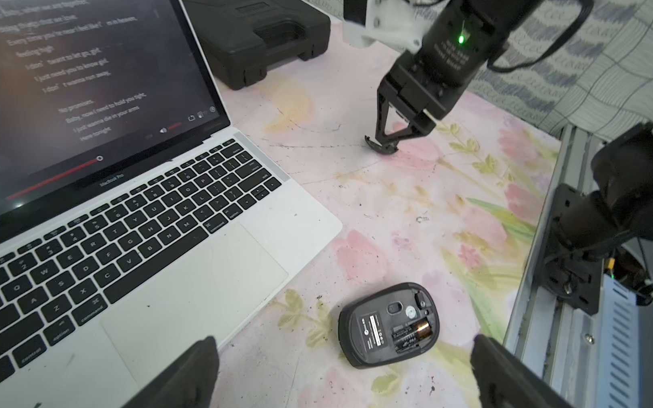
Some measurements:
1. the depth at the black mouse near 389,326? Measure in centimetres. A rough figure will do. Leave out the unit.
24
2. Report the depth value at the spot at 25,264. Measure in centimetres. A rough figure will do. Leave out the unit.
26
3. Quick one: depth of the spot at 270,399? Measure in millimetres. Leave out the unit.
229
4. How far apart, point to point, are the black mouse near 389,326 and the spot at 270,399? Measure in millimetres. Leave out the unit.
115
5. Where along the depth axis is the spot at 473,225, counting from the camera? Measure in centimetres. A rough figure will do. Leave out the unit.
35
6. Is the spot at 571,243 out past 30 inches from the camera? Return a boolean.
False
